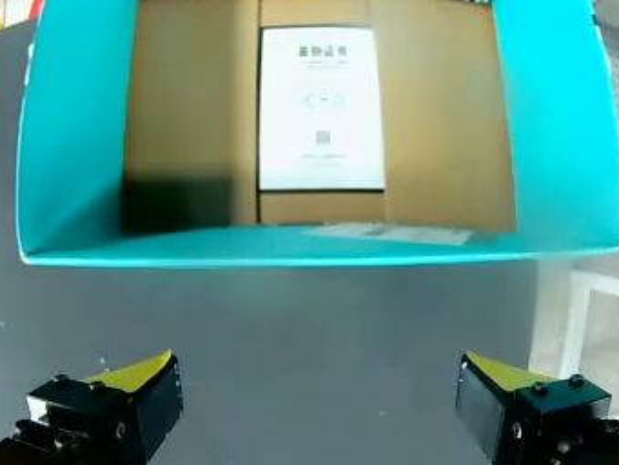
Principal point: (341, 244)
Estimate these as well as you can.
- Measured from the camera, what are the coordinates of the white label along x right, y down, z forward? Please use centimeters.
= (-0.1, -11.4, 34.9)
